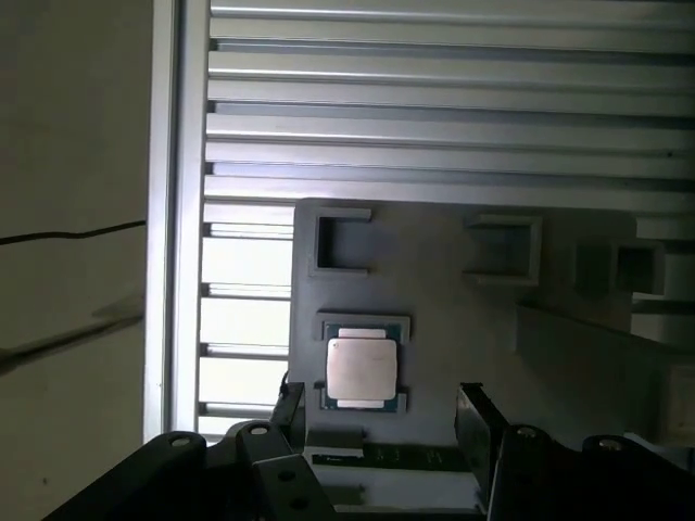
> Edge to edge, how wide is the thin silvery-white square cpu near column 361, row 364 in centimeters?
4.2 cm
